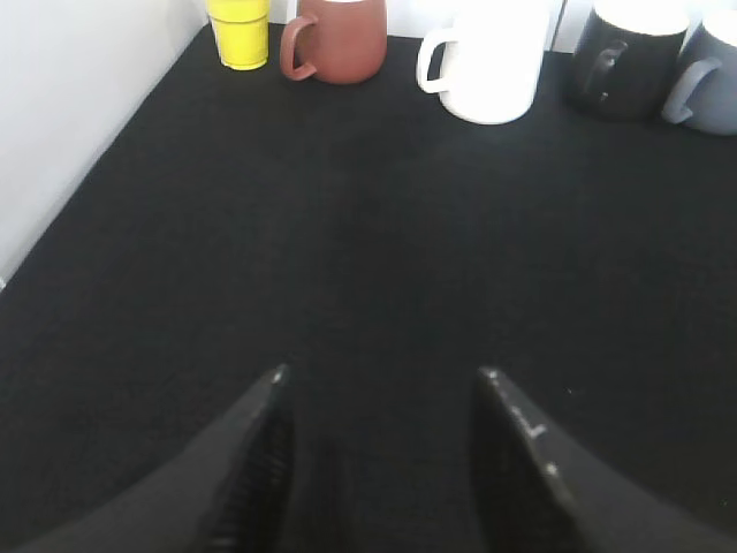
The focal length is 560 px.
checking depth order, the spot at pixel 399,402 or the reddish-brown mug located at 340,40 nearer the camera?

spot at pixel 399,402

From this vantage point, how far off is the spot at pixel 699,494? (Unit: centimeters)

29

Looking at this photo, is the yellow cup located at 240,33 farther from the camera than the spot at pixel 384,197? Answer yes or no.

yes

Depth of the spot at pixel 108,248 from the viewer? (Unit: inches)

15

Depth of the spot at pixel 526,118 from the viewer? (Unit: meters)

0.53

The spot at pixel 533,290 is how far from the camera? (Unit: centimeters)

38

